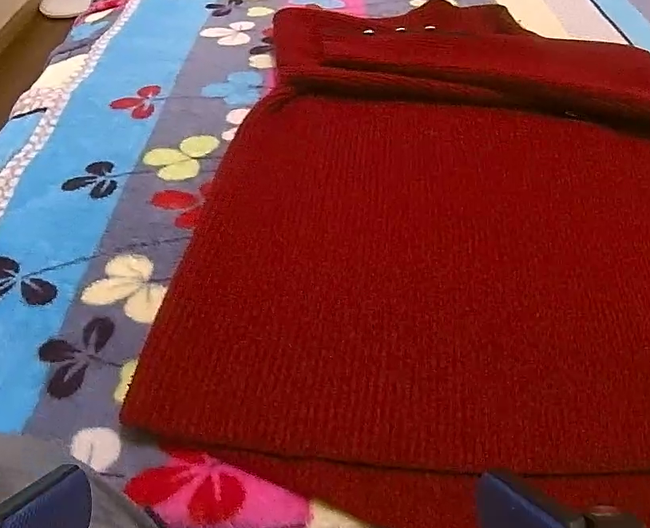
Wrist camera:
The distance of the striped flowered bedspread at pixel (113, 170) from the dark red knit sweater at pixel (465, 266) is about 12.1 inches.
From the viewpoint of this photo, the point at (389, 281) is 16.1 inches away.
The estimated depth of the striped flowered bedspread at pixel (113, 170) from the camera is 19.6 inches.
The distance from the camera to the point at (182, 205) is 18.4 inches.
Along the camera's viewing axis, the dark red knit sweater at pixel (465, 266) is 16.6 inches out.
